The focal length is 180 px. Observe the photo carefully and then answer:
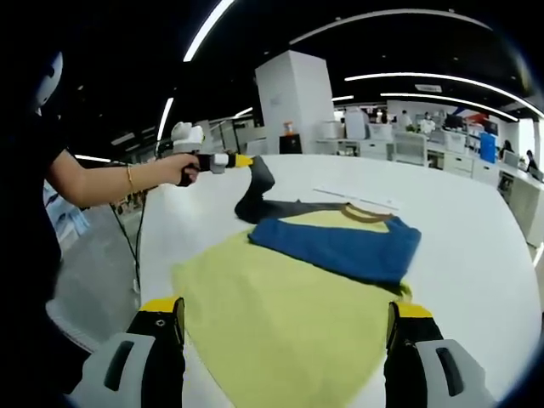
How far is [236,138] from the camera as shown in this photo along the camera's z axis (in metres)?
5.604

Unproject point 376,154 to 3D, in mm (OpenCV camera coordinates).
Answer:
(1230, -842, 2017)

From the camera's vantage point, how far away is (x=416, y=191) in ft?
1.498

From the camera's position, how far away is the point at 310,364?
0.140 m

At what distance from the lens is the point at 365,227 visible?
339 mm

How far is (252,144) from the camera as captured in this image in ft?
7.178

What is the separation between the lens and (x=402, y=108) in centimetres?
454.8

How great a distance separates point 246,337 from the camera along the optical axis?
0.180 m

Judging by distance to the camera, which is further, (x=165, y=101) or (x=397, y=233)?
(x=165, y=101)

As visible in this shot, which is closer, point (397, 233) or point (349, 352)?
point (349, 352)

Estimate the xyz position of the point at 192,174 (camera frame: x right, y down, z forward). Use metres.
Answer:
(-0.189, -0.093, 0.340)

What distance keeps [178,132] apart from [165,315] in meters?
0.353

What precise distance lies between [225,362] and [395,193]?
573 mm

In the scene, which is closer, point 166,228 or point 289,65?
point 166,228

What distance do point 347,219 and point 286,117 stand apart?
3.062 m

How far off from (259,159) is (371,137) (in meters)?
2.346

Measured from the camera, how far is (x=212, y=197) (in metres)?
0.714

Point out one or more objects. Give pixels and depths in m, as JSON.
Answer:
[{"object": "yellow-and-blue garment", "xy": [289, 288], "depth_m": 0.244}]
